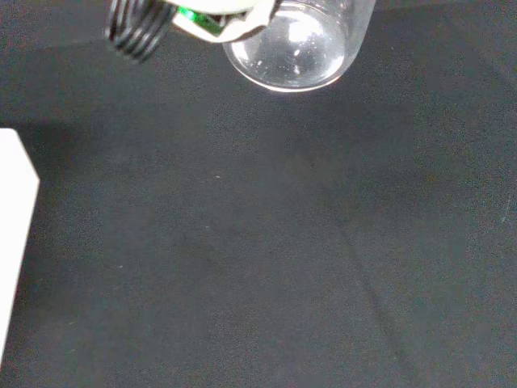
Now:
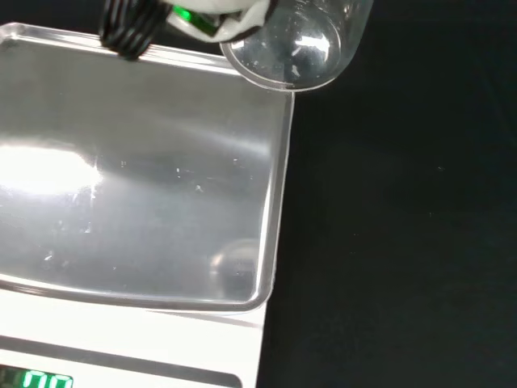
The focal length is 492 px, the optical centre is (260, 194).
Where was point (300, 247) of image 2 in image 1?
[53, 295]
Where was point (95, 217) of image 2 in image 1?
out of view
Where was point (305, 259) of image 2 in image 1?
[59, 307]
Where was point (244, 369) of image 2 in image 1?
out of view
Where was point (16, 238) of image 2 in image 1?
out of view
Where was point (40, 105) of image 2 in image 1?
out of view
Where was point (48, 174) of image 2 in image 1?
out of view
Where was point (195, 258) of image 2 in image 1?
out of view
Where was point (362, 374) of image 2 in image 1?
out of view
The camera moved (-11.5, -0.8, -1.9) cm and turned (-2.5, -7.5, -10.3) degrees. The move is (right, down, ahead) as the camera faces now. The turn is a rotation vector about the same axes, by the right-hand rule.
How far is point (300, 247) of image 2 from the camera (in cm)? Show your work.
Match in image 1: (53, 295)
Lens distortion: small
With the camera's turn undone = (53, 295) rotated by (2.5, 7.5, 10.3) degrees = (114, 238)
Disparity in x = 114 - 300 = -186 px
Pixels from centre = 114 - 260 = -146 px
Depth = (focal length · move right - pixels from centre · move ahead) / disparity = (492 · (-11.5) - (-146) · (-1.9)) / (-186) = (-5658 - 277.4) / (-186) = -5935.4 / (-186) = 31.9 cm
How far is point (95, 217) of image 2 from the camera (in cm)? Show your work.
Match in image 1: out of view, so can't triangulate
Depth ≈ 24.6 cm
